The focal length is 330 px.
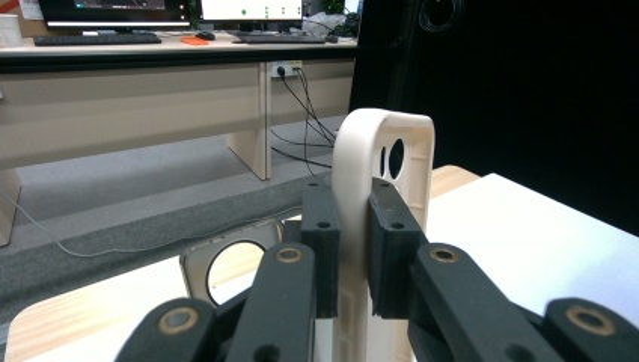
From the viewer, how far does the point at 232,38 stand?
1.53m

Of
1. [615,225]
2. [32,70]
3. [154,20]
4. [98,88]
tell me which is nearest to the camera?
[32,70]

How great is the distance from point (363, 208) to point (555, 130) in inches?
47.52

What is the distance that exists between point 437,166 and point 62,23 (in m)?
1.74

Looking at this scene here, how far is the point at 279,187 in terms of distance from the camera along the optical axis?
1.82 metres

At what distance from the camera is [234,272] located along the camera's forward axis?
0.43m

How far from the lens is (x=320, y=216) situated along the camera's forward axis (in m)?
0.09

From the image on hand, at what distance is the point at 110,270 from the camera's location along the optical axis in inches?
48.68

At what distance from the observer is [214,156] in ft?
6.90

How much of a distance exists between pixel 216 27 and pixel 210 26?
31 mm

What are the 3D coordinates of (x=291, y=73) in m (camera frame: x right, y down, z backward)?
(-0.128, -0.529, -1.606)

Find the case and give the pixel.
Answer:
(391, 162)

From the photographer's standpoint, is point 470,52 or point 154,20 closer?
point 470,52

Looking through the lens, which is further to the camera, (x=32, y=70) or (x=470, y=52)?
(x=470, y=52)

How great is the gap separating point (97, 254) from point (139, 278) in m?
1.13

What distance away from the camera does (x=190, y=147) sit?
2194mm

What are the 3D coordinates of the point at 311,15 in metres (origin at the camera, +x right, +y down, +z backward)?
(-0.040, -1.030, -2.032)

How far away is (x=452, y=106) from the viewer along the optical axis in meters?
1.31
